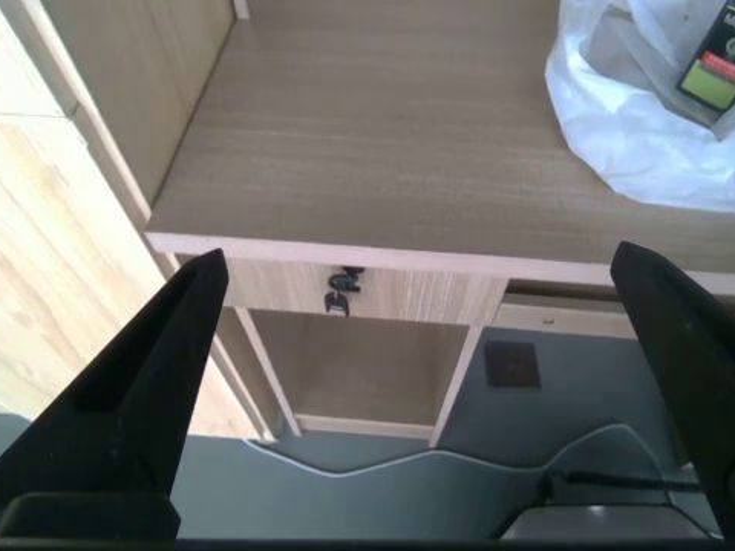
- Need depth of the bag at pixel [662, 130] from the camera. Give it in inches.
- 15.3 inches
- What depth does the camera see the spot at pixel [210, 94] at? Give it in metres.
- 0.512 metres
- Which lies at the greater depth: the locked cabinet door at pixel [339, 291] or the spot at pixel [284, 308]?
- The spot at pixel [284, 308]
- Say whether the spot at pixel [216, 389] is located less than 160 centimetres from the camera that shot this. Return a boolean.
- True
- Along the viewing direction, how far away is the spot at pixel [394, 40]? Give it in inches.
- 22.5 inches
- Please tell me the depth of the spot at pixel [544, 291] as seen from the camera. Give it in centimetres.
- 50.1 centimetres
